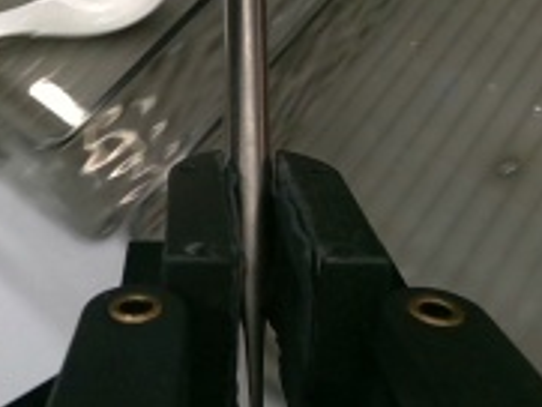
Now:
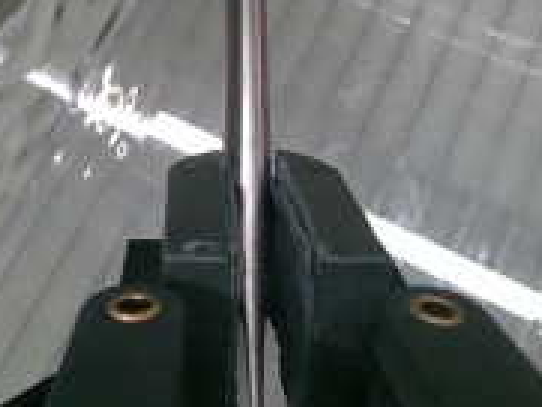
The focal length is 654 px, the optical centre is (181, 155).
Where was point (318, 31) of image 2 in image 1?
[519, 28]
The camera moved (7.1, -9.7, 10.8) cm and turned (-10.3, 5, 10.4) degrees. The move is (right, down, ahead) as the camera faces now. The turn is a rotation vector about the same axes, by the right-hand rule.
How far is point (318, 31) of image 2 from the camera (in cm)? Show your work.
Match in image 1: (519, 28)
Lens distortion: small
With the camera's turn undone = (519, 28) rotated by (10.3, -5, -10.4) degrees = (428, -148)
Parallax in y = -148 - 31 = -179 px
Pixels from centre = -148 - 155 = -303 px
Depth = (focal length * move down - pixels from centre * move ahead) / parallax = (654 * (-9.7) - (-303) * 10.8) / (-179) = (-6343.8 - (-3272.4)) / (-179) = -3071.4 / (-179) = 17.2 cm
